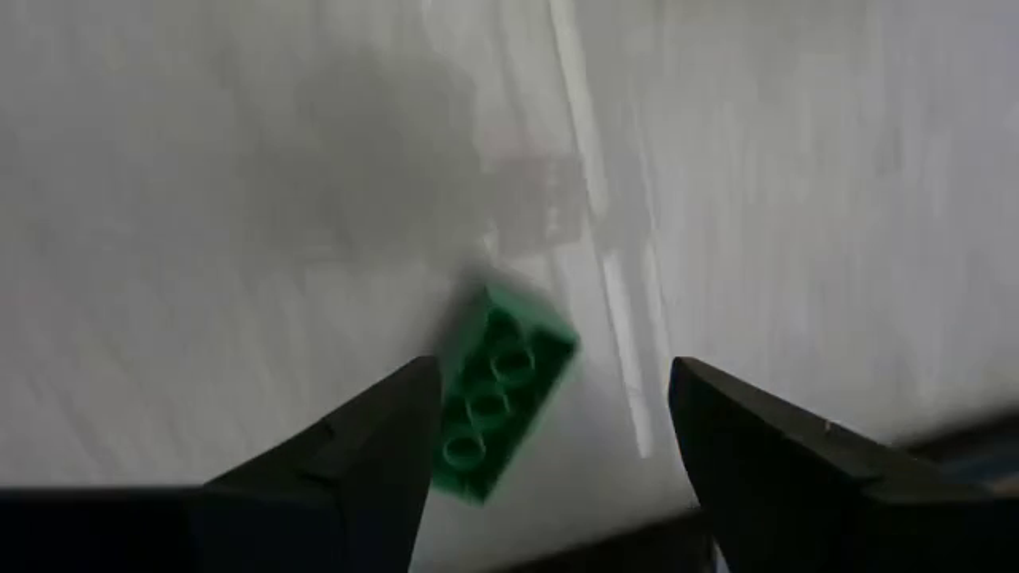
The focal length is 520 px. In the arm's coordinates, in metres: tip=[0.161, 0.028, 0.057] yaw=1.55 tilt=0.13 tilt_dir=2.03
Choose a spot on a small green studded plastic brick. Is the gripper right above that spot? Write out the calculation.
Small green studded plastic brick: pixel (503, 358)
Where the gripper would land: (517, 284)
Error right in the image ≈ -0.007 m
Error up in the image ≈ -0.019 m
Image right, in the arm's axes = (cos(yaw), sin(yaw)) = (cos(1.55), sin(1.55)) = (0.021, 1.000)
Image up, in the arm's axes = (-sin(yaw), cos(yaw)) = (-1.000, 0.021)
Move = error right × image right + error up × image up = -0.007 × (0.021, 1.000) + (-0.019) × (-1.000, 0.021) = (0.019, -0.007) m
New position = tip + move = (0.161, 0.028) + (0.019, -0.007) = (0.180, 0.021) m
Length of the move = √(0.019² + (-0.007)²) = 0.02025 m
Lined up (within 0.02 m)? 0.02025 ≥ 0.02, so no
